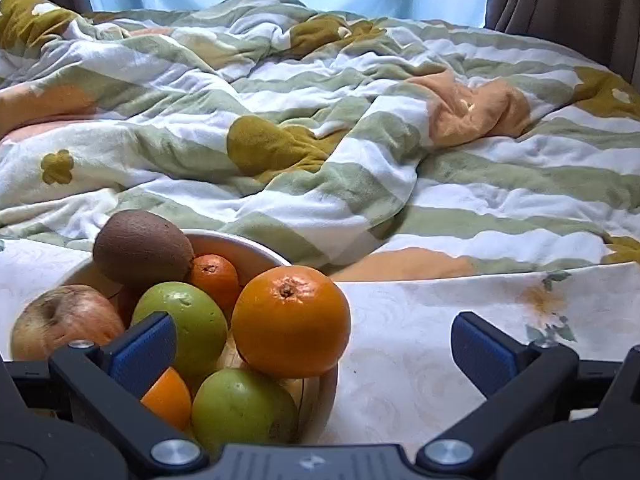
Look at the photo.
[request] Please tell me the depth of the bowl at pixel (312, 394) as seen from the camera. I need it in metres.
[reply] 0.22
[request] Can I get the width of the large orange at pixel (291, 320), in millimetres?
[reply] 57
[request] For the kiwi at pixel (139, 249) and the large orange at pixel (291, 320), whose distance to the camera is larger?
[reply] kiwi
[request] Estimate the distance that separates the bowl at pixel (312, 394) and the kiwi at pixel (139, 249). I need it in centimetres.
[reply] 13
